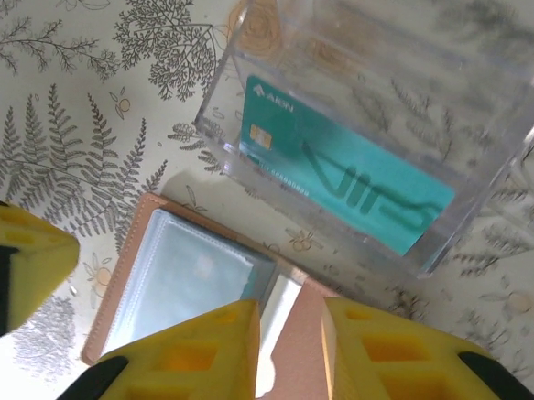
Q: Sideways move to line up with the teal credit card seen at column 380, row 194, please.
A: Maybe 3.4 cm right.
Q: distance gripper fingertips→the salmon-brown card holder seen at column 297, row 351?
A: Roughly 7.7 cm.
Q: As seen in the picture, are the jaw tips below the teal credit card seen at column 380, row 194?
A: Yes.
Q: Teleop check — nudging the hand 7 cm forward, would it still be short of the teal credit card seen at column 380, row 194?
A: No.
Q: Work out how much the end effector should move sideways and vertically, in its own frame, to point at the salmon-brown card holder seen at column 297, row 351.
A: Move 0.4 cm right and 6.4 cm down.
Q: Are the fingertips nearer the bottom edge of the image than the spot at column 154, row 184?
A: Yes.
